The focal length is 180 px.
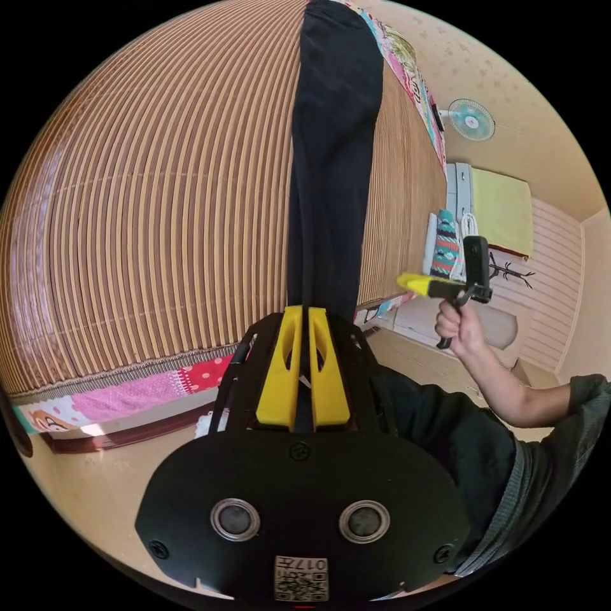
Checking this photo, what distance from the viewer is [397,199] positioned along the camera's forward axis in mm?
351

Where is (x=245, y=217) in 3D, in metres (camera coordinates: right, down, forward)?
(-0.057, -0.084, 0.142)

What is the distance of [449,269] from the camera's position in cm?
66.2

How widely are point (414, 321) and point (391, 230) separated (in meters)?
2.71

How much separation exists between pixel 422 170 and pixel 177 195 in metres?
0.81

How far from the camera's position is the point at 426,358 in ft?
5.14

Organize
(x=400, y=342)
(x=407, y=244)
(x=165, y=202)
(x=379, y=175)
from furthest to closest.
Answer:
(x=400, y=342), (x=407, y=244), (x=379, y=175), (x=165, y=202)

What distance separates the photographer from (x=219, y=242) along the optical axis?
5.27 inches

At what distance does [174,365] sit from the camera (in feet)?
0.43

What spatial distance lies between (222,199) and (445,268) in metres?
0.90

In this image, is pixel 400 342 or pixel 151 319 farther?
pixel 400 342

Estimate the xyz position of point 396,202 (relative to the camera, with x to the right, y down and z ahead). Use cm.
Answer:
(20.5, -25.8, 34.9)

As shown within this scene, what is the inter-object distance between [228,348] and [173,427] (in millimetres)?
958

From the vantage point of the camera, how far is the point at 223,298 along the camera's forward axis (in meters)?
0.15

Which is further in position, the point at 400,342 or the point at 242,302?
the point at 400,342

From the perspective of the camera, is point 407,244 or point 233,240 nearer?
point 233,240

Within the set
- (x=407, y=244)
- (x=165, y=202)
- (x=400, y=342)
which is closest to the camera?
(x=165, y=202)

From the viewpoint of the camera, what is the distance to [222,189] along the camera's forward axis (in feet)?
0.39

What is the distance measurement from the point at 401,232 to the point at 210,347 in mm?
488

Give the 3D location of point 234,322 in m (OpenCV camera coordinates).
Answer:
(-0.073, 0.011, 0.166)

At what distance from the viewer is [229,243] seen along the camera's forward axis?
14.0cm

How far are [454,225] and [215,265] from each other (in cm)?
93.2

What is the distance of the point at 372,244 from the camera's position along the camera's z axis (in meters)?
0.31
